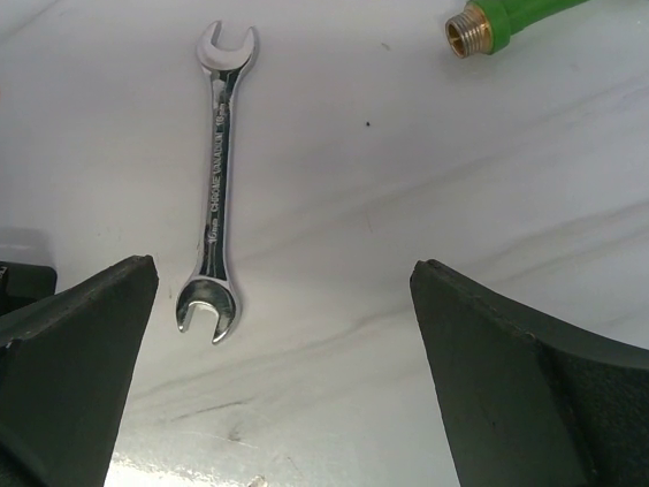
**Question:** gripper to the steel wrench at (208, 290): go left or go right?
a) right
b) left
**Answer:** b

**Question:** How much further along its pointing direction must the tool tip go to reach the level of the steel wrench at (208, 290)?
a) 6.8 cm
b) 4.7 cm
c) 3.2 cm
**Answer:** c

